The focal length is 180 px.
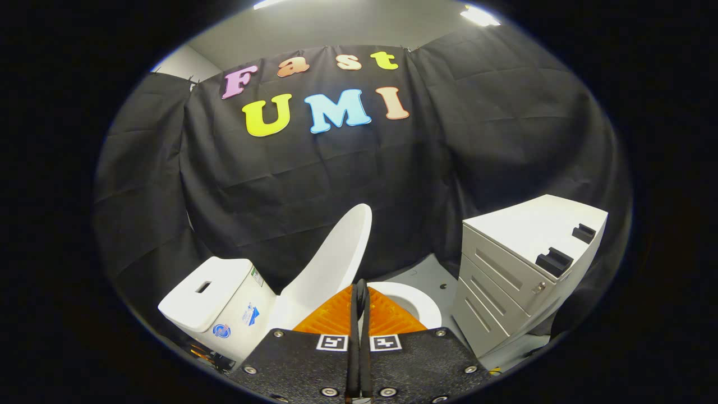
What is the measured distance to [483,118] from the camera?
2.527 feet

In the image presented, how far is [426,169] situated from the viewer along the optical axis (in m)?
1.16

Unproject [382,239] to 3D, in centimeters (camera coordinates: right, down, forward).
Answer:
(11.0, 21.4, 113.5)

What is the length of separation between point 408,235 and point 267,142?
1104mm

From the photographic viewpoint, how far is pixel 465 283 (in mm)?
534

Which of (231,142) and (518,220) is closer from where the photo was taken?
(518,220)

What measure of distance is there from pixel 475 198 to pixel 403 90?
0.98 metres

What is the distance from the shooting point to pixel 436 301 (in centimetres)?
82.8

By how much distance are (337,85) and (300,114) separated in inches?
13.74

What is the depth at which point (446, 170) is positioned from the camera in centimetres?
111.7

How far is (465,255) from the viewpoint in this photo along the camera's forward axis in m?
0.54

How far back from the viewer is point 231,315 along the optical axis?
25.5 centimetres

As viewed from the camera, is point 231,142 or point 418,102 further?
point 418,102

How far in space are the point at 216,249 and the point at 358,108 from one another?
1335mm

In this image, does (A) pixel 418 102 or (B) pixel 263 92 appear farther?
(A) pixel 418 102

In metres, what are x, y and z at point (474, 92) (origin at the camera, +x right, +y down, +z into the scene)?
(0.671, -0.823, 0.747)

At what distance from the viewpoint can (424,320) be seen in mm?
333
